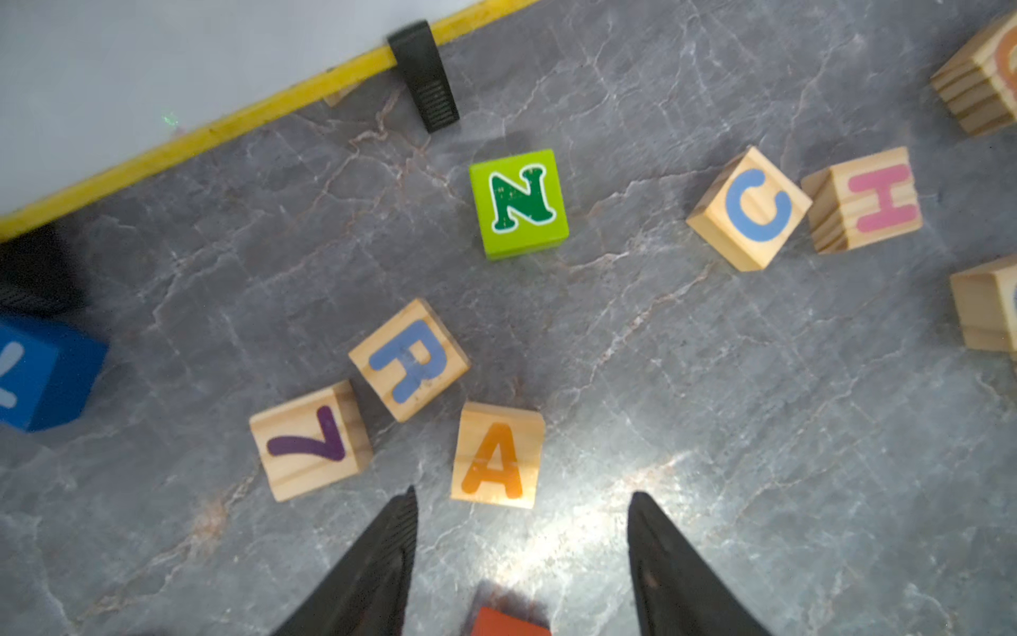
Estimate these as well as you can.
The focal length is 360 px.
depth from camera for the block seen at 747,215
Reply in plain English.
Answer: The camera depth at the block seen at 747,215 is 12.6 centimetres.
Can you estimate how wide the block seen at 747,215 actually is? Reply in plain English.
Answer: The width of the block seen at 747,215 is 3.2 centimetres.
